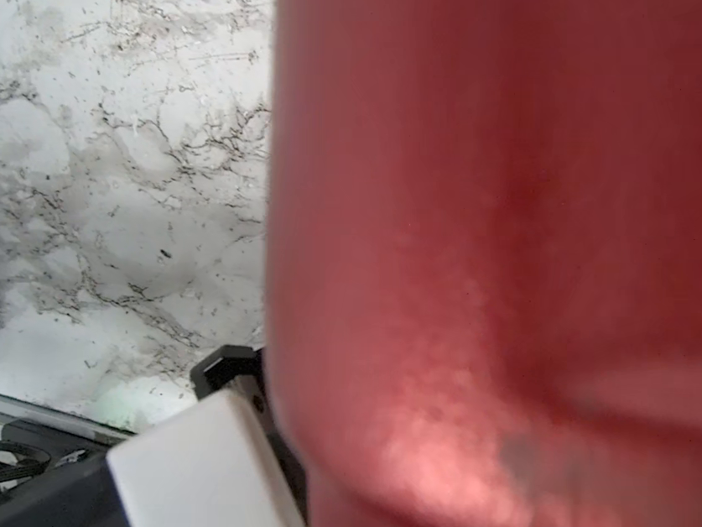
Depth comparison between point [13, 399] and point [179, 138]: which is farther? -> Point [13, 399] is deeper.
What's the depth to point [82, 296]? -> I'd estimate 458 mm.
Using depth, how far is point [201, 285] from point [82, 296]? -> Around 110 mm, point to point.
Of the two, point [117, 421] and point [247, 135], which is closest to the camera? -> That's point [247, 135].
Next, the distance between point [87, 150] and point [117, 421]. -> Roughly 183 mm in a straight line.
